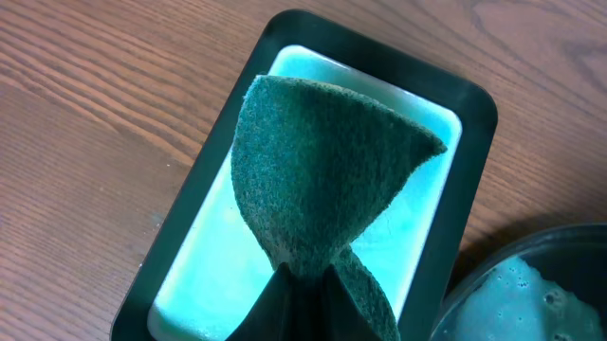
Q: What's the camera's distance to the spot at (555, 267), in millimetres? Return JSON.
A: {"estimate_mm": 246}
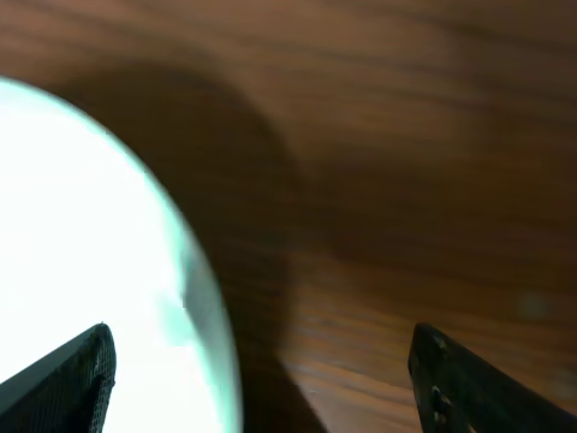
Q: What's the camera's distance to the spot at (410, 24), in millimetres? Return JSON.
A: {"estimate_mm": 166}
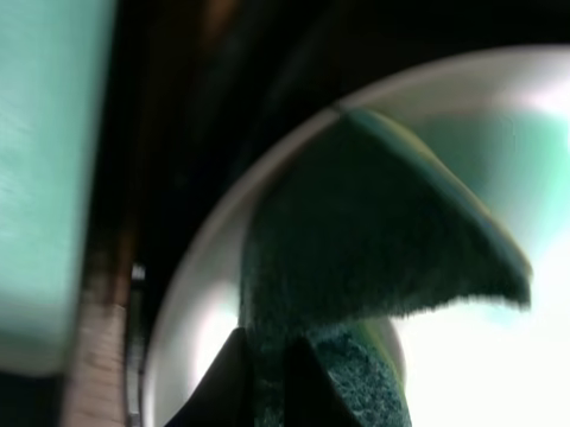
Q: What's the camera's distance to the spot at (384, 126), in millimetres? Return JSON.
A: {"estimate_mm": 100}
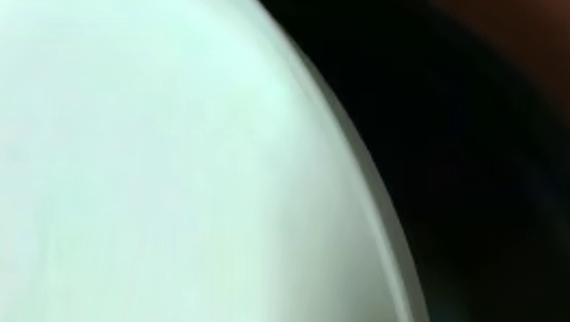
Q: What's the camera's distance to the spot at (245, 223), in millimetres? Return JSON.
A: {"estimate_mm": 116}
